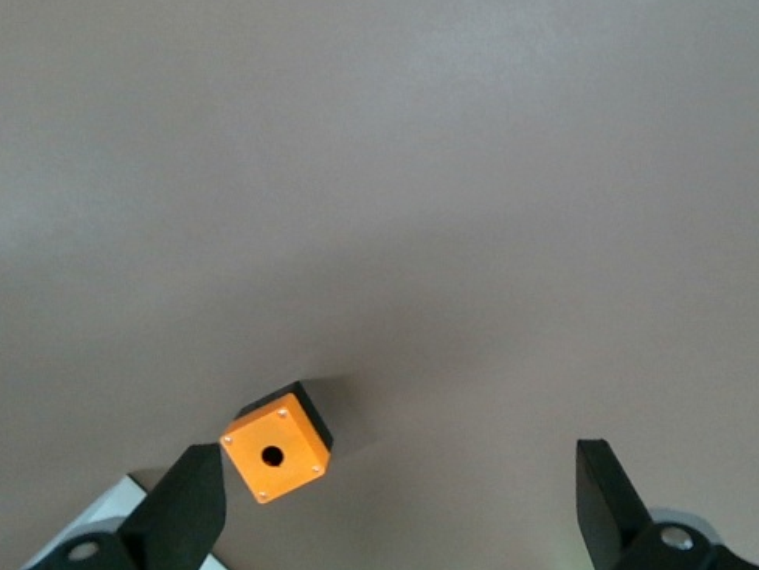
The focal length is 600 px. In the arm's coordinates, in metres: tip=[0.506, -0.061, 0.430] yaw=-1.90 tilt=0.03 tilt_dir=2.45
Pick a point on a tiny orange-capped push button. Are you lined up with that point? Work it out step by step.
Tiny orange-capped push button: pixel (278, 440)
Where the gripper would land: (429, 229)
Error right in the image ≈ -0.143 m
Error up in the image ≈ -0.190 m
Image right, in the arm's axes = (cos(yaw), sin(yaw)) = (cos(-1.90), sin(-1.90)) = (-0.323, -0.946)
Image up, in the arm's axes = (-sin(yaw), cos(yaw)) = (0.946, -0.323)
Move = error right * image right + error up * image up = -0.143 * (-0.323, -0.946) + (-0.190) * (0.946, -0.323) = (-0.134, 0.197) m
Goal = tip + move = (0.506, -0.061) + (-0.134, 0.197) = (0.372, 0.136) m
Length of the move = sqrt((-0.134)^2 + 0.197^2) = 0.238 m
Lined up (within 0.02 m)? 0.238 >= 0.02, so no
